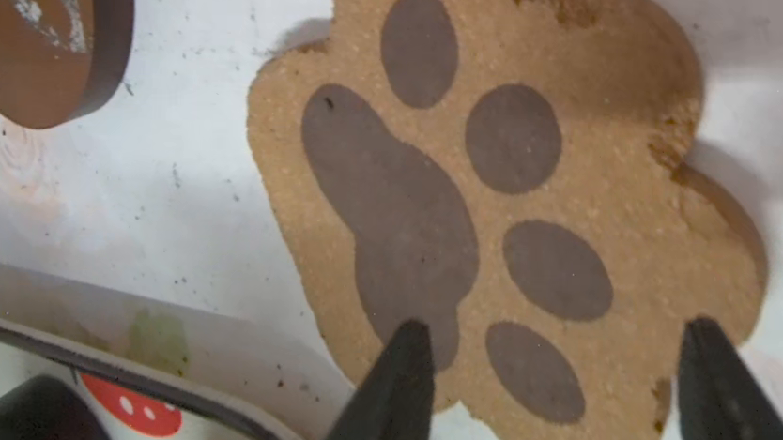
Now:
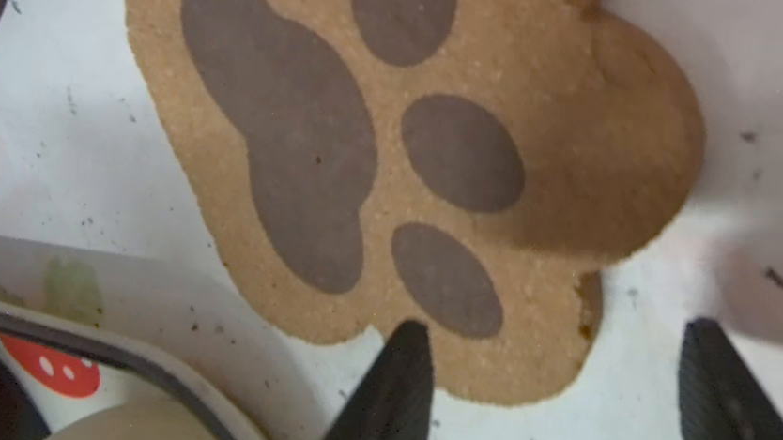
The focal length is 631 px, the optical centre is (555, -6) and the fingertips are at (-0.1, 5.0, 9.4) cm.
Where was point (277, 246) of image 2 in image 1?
[376, 326]
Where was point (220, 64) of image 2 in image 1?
[335, 170]
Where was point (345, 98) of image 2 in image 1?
[453, 213]
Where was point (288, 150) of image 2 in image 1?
[394, 248]
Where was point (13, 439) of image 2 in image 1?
out of view
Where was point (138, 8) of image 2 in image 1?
[260, 114]
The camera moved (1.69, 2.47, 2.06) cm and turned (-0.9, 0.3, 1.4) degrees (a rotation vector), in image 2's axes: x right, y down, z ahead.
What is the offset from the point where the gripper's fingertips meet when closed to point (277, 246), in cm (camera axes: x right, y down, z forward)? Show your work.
Match in image 1: (376, 326)
Lens distortion: small
With the camera's turn undone = (376, 326) rotated by (0.9, -0.3, -1.4) degrees = (382, 318)
Parallax in x = 382 - 277 = 105 px
Pixels from centre = 382 - 555 = -173 px
Depth = (focal length · move right - pixels from centre · move ahead) / parallax = (631 · 1.69 - (-173) · 2.06) / 105 = (1066.39 - (-356.38)) / 105 = 1422.77 / 105 = 13.6 cm
Right of the camera ≈ -6.0 cm
Down from the camera ≈ 5.1 cm
Offset = (right, down, depth) - fingertips = (-6.0, 5.1, 13.6) - (-0.1, 5.0, 9.4) = (-5.9, 0.1, 4.2) cm
If I closed now, would that point be between the fingertips? no
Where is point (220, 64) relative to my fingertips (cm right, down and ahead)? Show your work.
Match in image 1: (335, 170)
Lens distortion: small
With the camera's turn undone = (335, 170) rotated by (0.9, -0.3, -1.4) degrees = (336, 165)
Parallax in x = 336 - 220 = 116 px
Pixels from centre = 336 - 555 = -219 px
Depth = (focal length · move right - pixels from centre · move ahead) / parallax = (631 · 1.69 - (-219) · 2.06) / 116 = (1066.39 - (-451.14)) / 116 = 1517.53 / 116 = 13.1 cm
Right of the camera ≈ -6.9 cm
Down from the camera ≈ 1.3 cm
Offset = (right, down, depth) - fingertips = (-6.9, 1.3, 13.1) - (-0.1, 5.0, 9.4) = (-6.8, -3.7, 3.7) cm
If I closed now, would that point be between the fingertips? no
